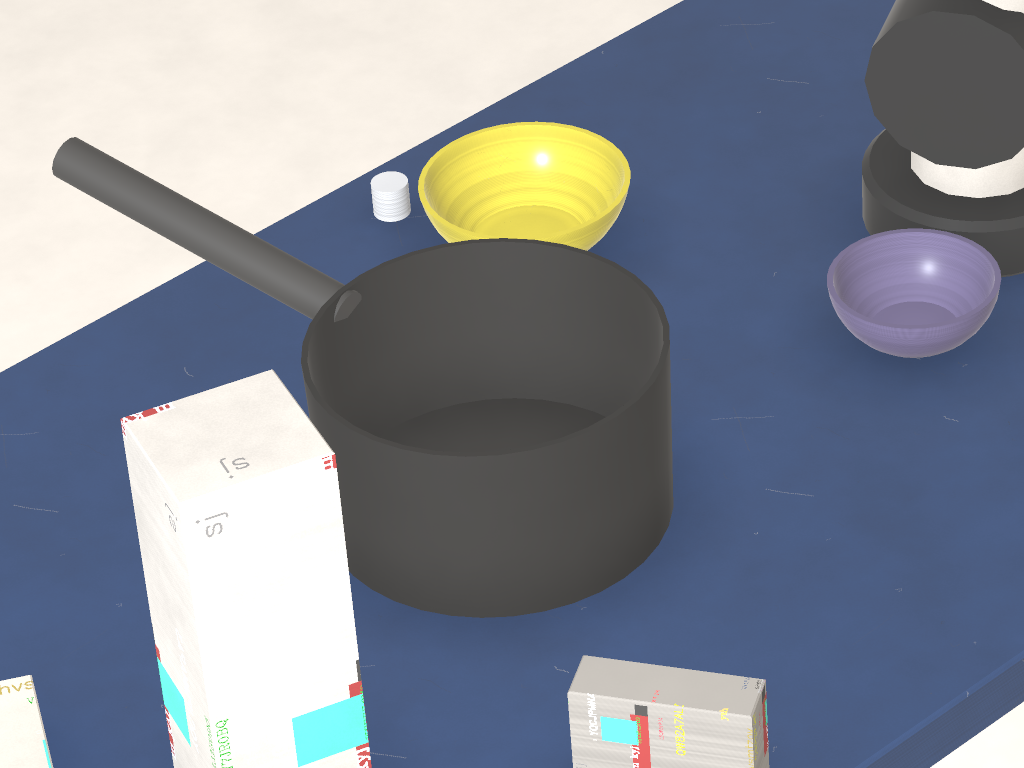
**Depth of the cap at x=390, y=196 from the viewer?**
2.16m

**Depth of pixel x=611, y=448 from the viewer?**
1.87m

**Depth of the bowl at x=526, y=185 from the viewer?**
2.17m

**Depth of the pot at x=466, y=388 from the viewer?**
2.03m

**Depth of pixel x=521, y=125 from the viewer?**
2.17m

